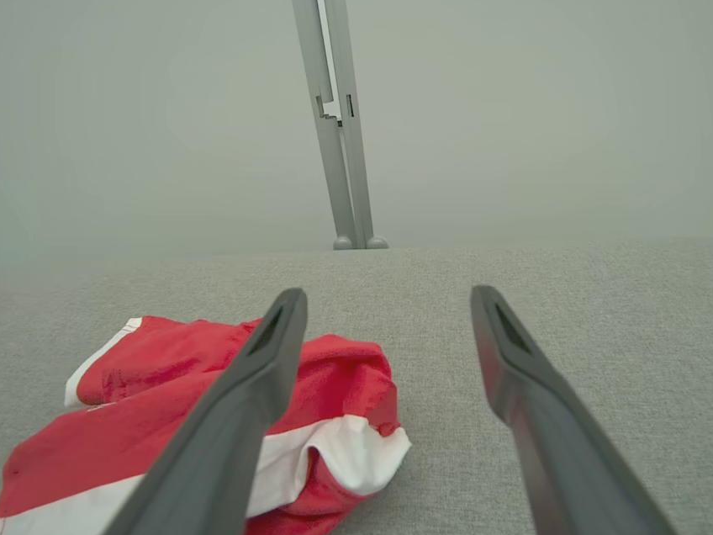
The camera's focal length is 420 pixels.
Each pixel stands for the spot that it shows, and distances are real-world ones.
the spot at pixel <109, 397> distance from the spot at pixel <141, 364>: 0.033 m
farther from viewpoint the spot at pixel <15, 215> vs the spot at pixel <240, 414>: The spot at pixel <15, 215>
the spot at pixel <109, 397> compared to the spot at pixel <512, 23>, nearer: The spot at pixel <109, 397>
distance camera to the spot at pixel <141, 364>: 0.262 m
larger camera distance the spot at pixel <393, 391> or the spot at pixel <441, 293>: The spot at pixel <441, 293>
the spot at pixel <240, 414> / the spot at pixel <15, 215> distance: 1.138 m
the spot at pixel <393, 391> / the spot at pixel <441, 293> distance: 0.176 m
